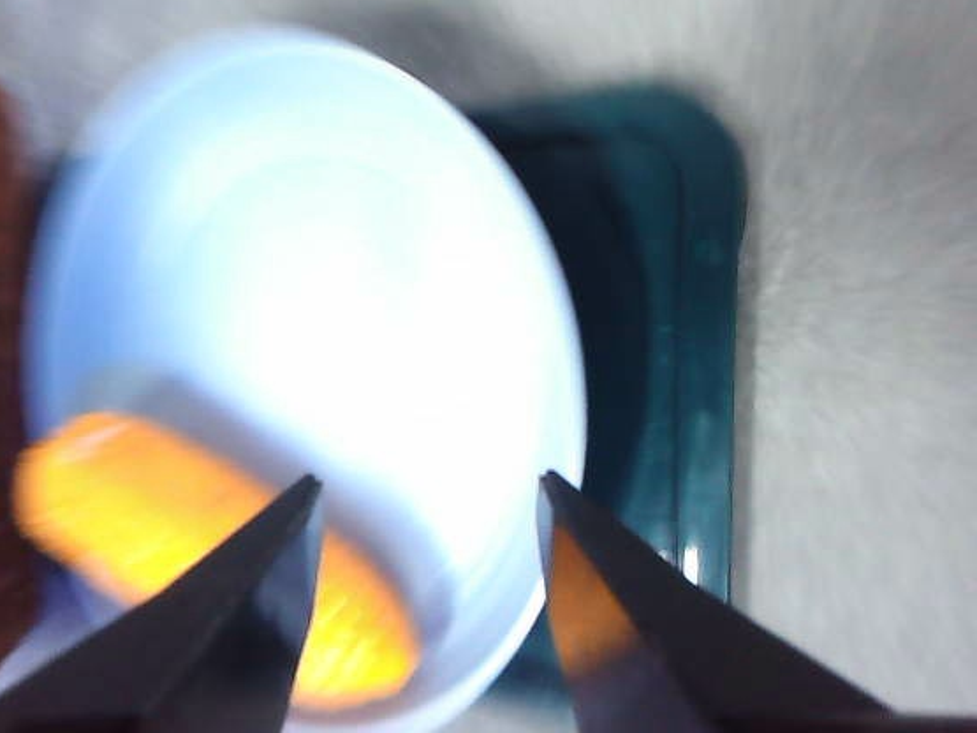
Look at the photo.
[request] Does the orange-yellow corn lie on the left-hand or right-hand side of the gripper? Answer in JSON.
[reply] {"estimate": "left"}
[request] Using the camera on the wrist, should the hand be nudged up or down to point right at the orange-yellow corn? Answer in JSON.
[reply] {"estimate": "down"}
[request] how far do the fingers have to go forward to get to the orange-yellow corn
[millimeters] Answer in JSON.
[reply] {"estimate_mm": 90}
